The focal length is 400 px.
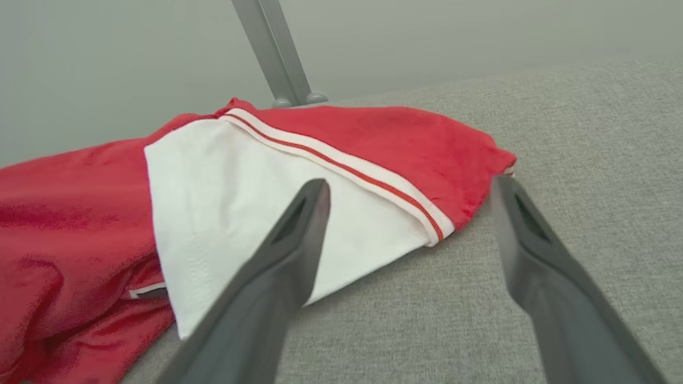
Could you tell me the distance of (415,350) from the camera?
0.598 feet

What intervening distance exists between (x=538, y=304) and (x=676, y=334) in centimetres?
13.2

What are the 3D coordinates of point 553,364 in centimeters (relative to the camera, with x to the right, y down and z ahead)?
(3.6, 2.9, 6.7)

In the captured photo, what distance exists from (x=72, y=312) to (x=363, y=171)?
0.509 ft

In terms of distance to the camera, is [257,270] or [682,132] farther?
[682,132]

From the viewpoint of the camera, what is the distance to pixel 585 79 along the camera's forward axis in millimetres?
318

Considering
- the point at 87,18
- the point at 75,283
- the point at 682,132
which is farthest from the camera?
the point at 87,18

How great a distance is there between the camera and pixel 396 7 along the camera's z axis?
60.3 centimetres

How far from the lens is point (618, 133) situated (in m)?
0.246

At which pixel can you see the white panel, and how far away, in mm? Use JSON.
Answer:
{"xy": [239, 208], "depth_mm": 220}

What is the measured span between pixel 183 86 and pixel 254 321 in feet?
2.541

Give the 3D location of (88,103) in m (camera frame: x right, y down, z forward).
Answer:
(-0.485, -0.172, 0.827)

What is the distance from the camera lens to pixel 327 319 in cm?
20.7

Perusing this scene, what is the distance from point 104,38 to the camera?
0.727m

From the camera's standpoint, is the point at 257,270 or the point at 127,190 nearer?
the point at 257,270

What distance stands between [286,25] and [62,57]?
42.5 cm

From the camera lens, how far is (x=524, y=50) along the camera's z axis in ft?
1.988

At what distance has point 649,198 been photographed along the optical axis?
0.201m
